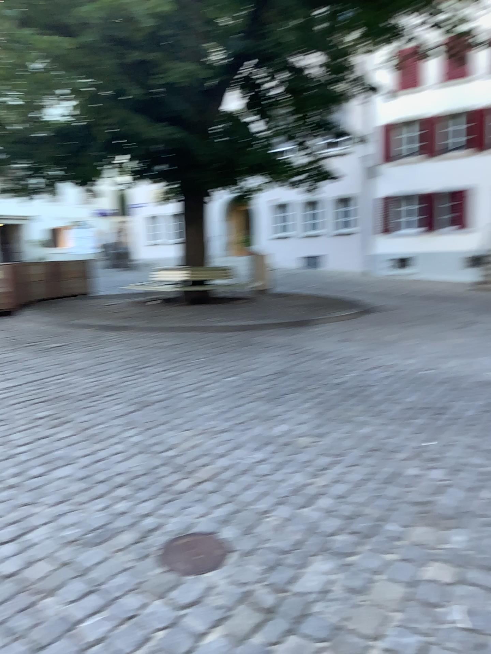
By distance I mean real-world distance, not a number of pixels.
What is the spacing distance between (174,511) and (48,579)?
2.27ft

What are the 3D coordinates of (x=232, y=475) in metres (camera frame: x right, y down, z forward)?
(-0.07, 0.88, 3.07)

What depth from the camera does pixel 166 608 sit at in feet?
6.39

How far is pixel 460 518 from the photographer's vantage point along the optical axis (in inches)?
99.3

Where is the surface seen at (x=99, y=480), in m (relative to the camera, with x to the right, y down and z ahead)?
(-0.81, 0.90, 3.03)

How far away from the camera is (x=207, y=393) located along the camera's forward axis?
4.67 meters

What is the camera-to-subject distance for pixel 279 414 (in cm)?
414

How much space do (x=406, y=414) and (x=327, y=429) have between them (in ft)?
2.35

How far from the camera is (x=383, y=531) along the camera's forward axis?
2.44 m

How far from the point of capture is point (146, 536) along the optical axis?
245 cm

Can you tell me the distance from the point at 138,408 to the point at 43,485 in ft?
4.46

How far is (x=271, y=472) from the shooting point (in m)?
3.09

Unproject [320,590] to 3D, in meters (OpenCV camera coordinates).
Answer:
(0.29, 1.03, 2.06)

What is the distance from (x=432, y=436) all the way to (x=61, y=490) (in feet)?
7.65

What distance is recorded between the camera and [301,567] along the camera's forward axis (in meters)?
2.20

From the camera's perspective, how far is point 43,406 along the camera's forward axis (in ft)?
14.4

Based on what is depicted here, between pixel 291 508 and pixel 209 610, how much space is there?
827mm
